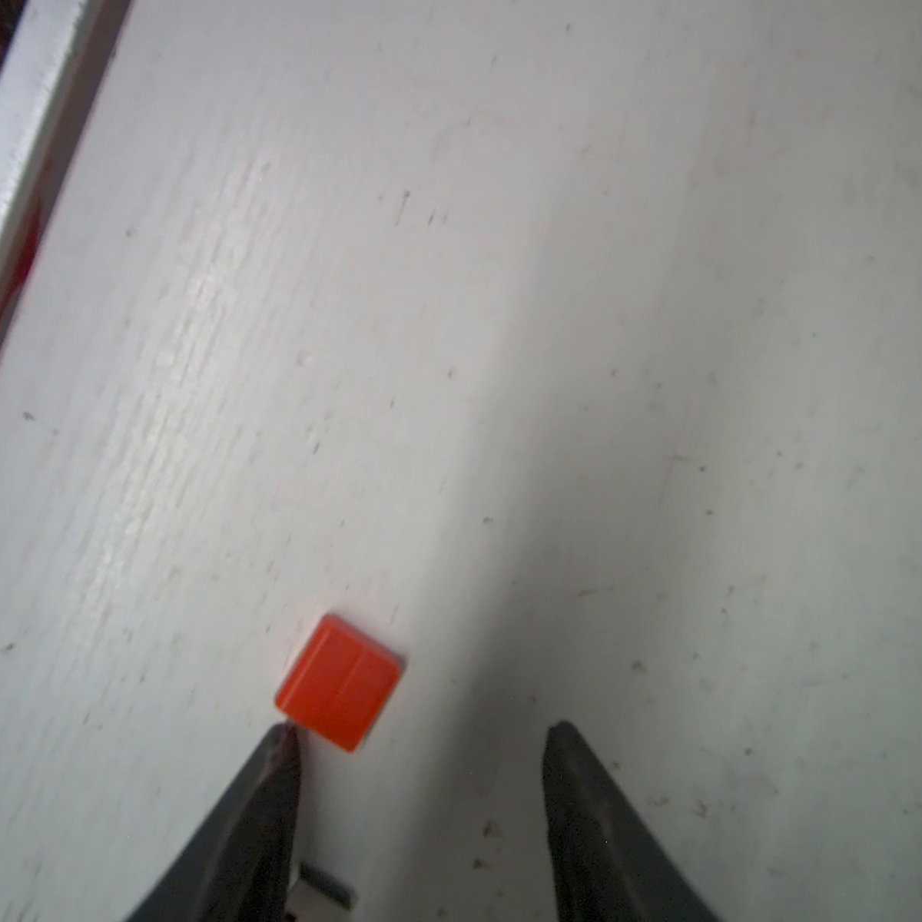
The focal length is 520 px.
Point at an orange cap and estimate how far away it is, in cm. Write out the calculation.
Pixel: (338, 681)
Edges: (296, 657), (381, 709)
Apparent size = √((381 − 296)² + (709 − 657)²) = 100 px
Actual size ≈ 1.8 cm
Depth = focal length × actual size ÷ apparent size = 520 × 1.8 ÷ 100 = 9.4 cm
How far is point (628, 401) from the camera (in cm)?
10.8
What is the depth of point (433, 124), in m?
0.102
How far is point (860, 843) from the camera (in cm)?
11.6
